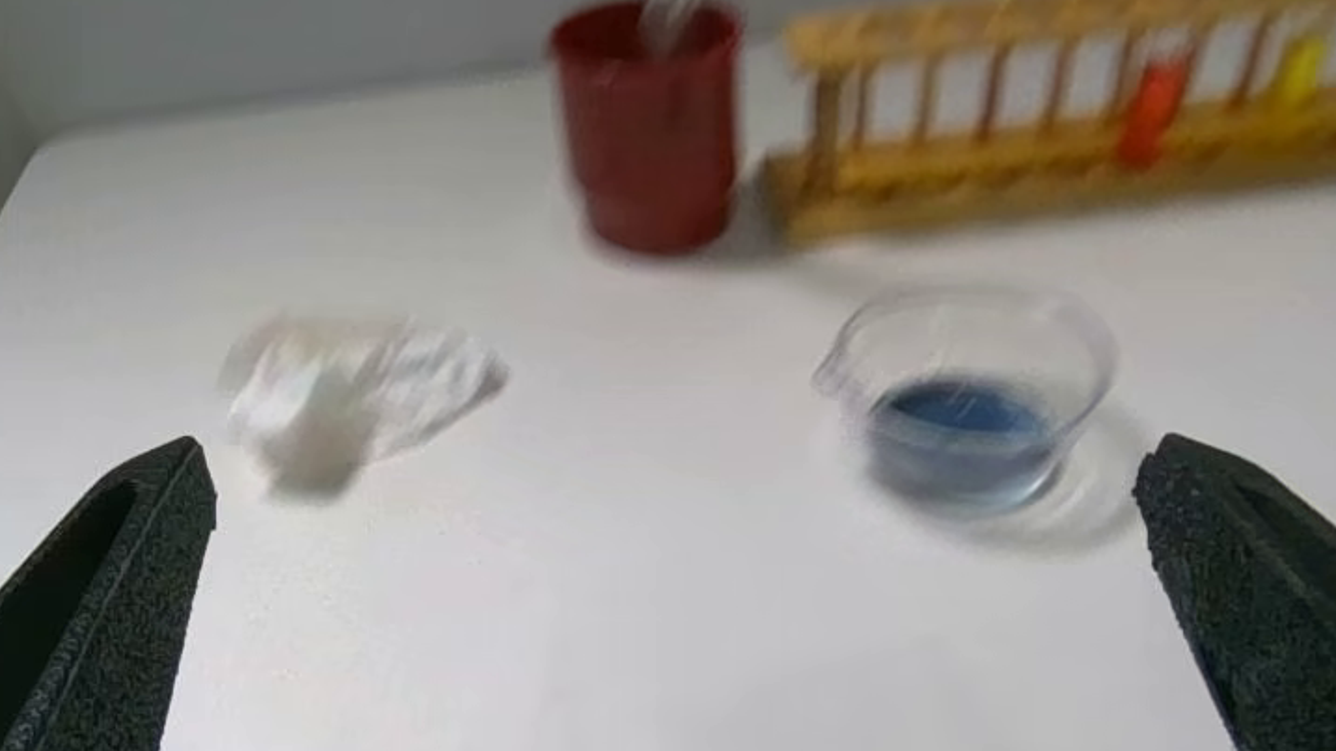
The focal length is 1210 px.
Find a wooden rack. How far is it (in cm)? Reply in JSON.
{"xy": [876, 177], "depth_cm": 53.0}
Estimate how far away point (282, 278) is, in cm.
55.6
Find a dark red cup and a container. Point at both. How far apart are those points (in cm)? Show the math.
Dark red cup: pixel (645, 107), depth ~ 47.6 cm
Container: pixel (967, 368), depth ~ 45.3 cm
Gap across the image ~ 16.1 cm
Depth gap = 47.6 - 45.3 = 2.3 cm
Straight-line distance = sqrt(gap across the image**2 + depth gap**2) = sqrt(16.1**2 + 2.3**2) = 16.3 cm
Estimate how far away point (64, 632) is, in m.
0.092
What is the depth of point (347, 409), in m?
0.456
